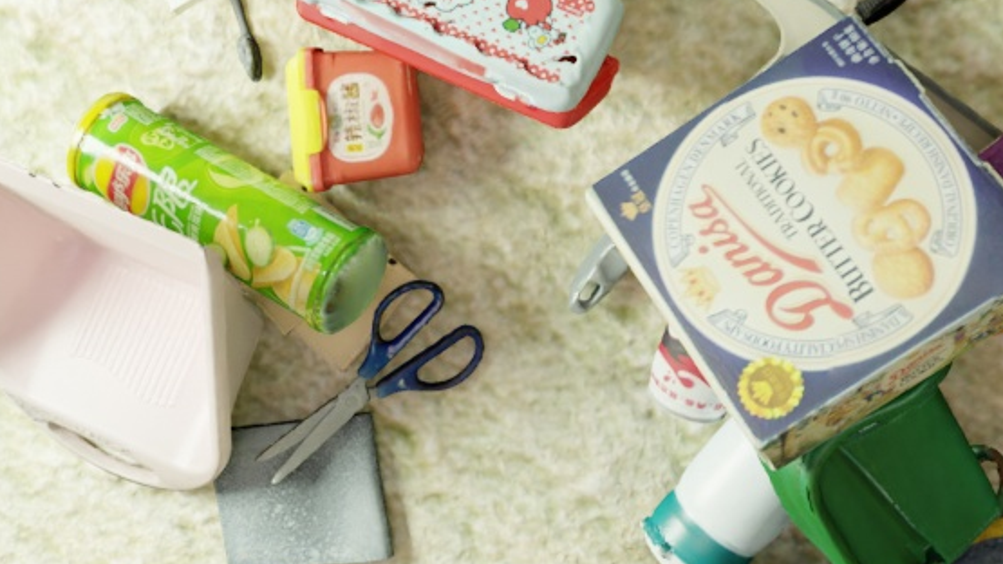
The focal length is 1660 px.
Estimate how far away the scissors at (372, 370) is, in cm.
106.3
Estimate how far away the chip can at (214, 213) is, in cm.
105.6
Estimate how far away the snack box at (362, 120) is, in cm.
104.6
